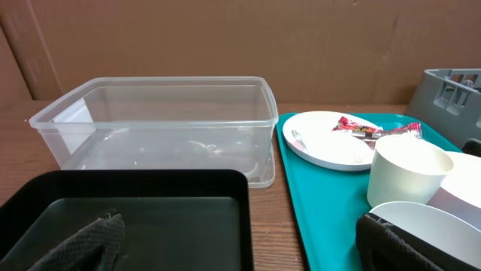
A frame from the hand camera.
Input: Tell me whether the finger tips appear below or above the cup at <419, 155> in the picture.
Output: In the picture, the finger tips are below the cup at <419, 155>.
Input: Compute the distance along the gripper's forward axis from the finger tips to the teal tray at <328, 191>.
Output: Something like 20.0 cm.
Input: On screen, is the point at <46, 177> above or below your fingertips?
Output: In the image, the point at <46, 177> is above the fingertips.
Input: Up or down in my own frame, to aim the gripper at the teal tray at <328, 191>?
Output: Shift down.
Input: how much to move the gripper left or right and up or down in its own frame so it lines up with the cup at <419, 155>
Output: It's 21.5 cm right and 7.7 cm down.
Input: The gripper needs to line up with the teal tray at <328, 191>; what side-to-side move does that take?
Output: 12.1 cm right or so.
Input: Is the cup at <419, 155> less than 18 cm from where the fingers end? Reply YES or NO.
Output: NO
